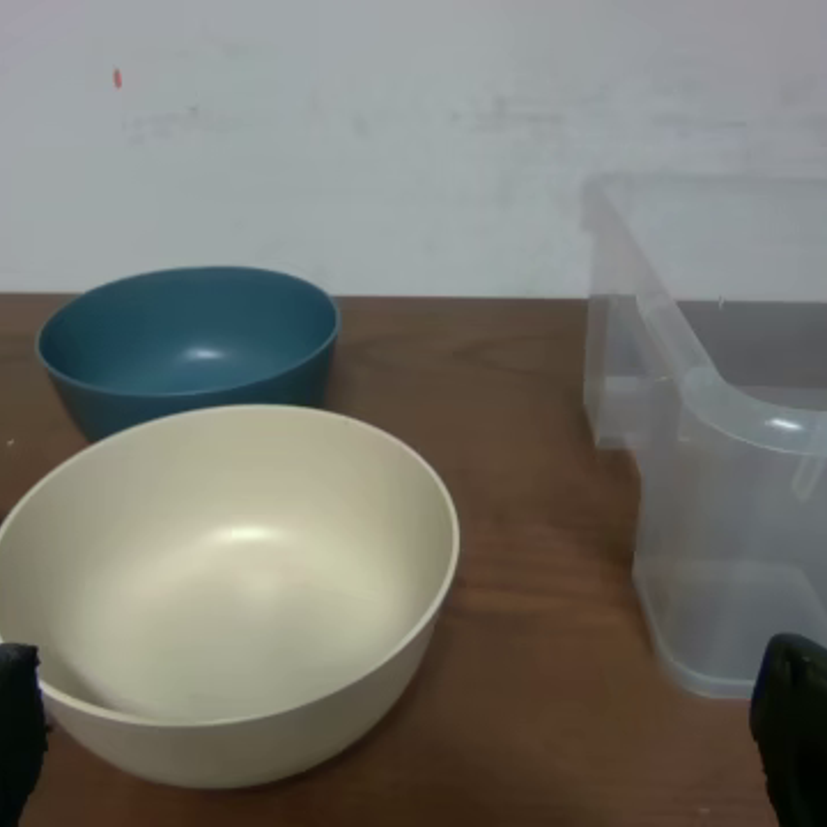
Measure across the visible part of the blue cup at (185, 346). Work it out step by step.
Actual size: about 16.1 cm
Opposite edges: (47, 368), (338, 323)
Apparent size = sqrt((338 - 47)^2 + (368 - 323)^2) = 294 px
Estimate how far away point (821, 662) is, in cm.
8.3
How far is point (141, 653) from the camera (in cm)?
29.9
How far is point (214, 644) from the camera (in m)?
0.305
